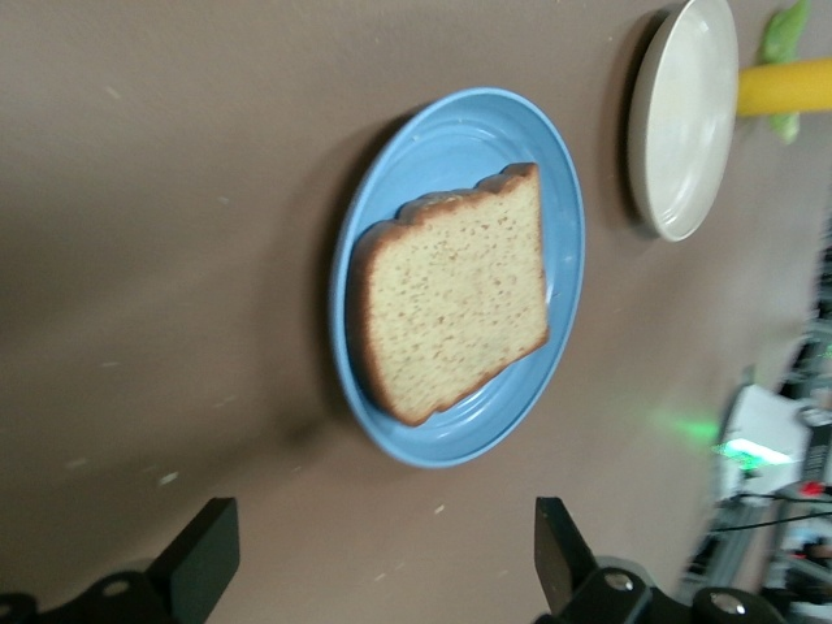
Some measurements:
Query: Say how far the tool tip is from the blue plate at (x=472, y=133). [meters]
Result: Right now, the blue plate is 0.19 m from the gripper tips.
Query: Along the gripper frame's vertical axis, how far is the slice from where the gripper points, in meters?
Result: Viewed through the wrist-mounted camera, the slice is displaced vertically from the gripper's boresight by 0.06 m up.
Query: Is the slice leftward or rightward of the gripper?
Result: Measured against the claw, the slice lies right.
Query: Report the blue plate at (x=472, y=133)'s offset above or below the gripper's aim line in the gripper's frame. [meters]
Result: The TCP, moving up or down in gripper coordinates to center on the blue plate at (x=472, y=133), needs to go 0.15 m up.
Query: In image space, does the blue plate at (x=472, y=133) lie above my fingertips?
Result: Yes.
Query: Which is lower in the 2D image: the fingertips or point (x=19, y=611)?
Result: In the 2D image, point (x=19, y=611) appears lower than the fingertips.
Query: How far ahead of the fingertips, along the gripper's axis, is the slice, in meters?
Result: Along where the gripper points, the separation between its tips and the slice is 0.09 m.
